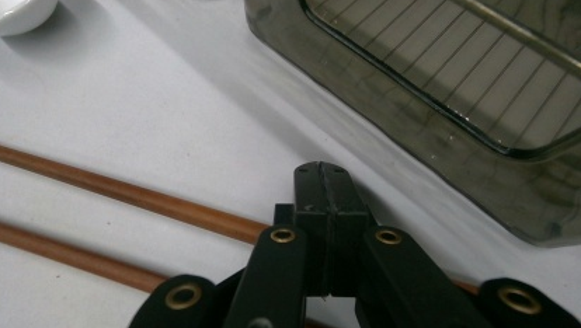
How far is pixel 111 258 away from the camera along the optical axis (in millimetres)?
104

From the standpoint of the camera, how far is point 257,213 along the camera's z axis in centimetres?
11.0

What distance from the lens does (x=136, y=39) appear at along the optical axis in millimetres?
141

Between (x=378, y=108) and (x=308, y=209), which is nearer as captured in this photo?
(x=308, y=209)

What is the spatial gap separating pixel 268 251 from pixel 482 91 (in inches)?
4.62

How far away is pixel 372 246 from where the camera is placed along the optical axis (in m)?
0.065

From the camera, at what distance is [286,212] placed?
85 mm

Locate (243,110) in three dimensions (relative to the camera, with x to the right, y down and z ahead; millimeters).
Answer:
(-19, -22, 126)

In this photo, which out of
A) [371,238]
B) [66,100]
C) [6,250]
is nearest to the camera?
[371,238]

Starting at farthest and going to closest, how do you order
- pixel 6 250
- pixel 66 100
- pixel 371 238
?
pixel 66 100, pixel 6 250, pixel 371 238

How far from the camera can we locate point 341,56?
0.344ft

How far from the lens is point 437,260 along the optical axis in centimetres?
10.4

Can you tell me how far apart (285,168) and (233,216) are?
0.086 ft

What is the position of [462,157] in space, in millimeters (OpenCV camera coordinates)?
(55, -2, 98)

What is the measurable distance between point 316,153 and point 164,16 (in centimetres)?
10.1

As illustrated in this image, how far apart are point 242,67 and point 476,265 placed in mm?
118

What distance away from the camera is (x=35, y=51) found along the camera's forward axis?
138 mm

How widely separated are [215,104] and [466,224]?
0.350 feet

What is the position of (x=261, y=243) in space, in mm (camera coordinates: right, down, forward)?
(-6, 17, 66)

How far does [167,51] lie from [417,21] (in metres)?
0.116

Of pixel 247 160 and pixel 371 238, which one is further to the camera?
pixel 247 160

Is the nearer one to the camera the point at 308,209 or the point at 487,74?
the point at 308,209

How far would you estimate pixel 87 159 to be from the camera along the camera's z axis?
118mm
